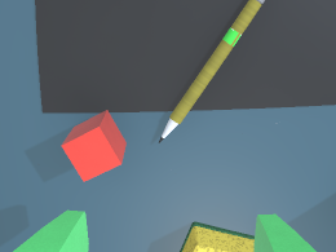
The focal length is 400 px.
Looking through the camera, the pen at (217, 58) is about 26.7 cm away.
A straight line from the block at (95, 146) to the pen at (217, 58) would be 10.0 cm long.
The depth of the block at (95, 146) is 25.2 cm.
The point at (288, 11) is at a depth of 26.7 cm.
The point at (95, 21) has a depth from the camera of 26.7 cm.
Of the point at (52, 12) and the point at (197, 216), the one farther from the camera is the point at (197, 216).
